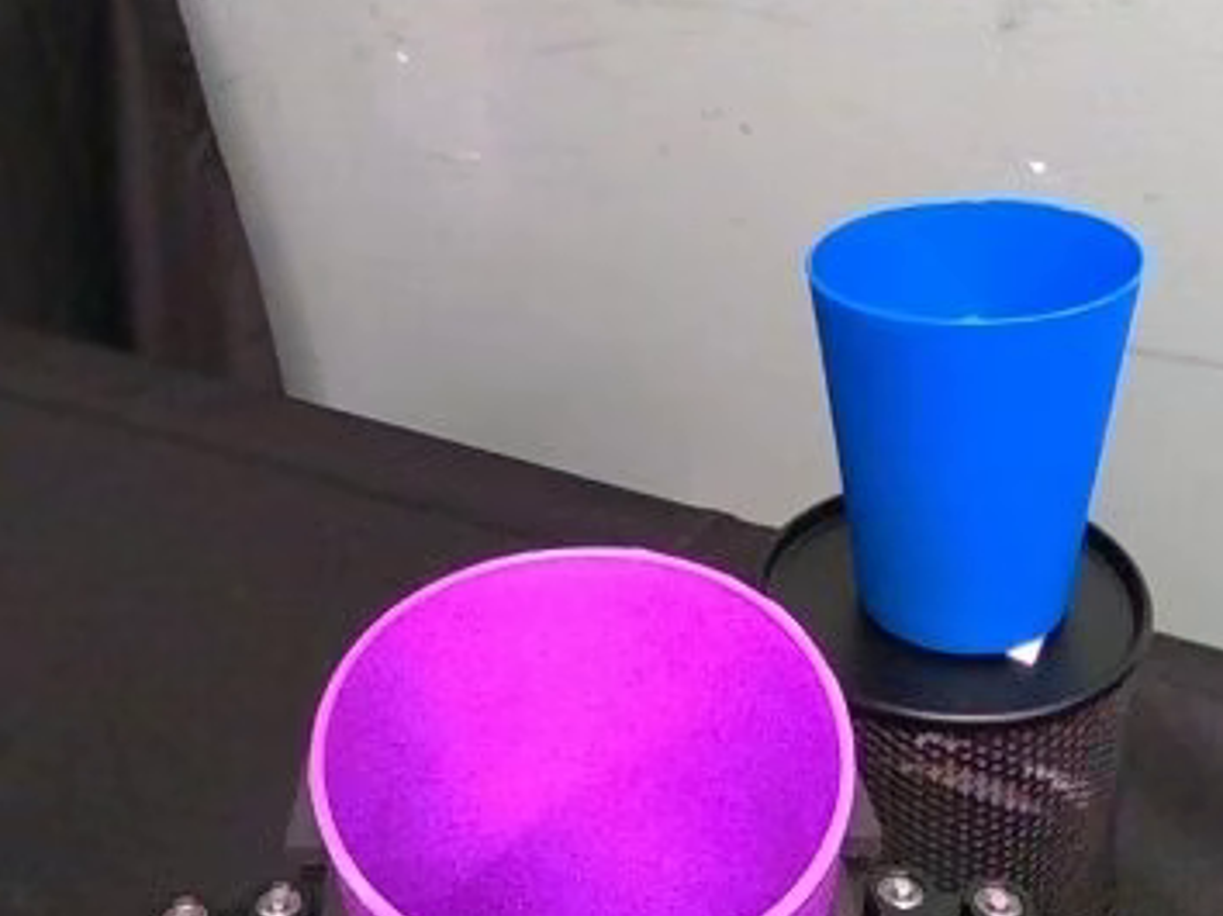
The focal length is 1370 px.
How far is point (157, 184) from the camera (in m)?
0.959
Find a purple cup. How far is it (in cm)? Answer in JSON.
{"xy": [585, 762], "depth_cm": 16.9}
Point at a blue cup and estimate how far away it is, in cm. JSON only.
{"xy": [975, 496], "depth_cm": 25.8}
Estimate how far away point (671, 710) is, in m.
0.164
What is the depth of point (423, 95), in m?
0.876
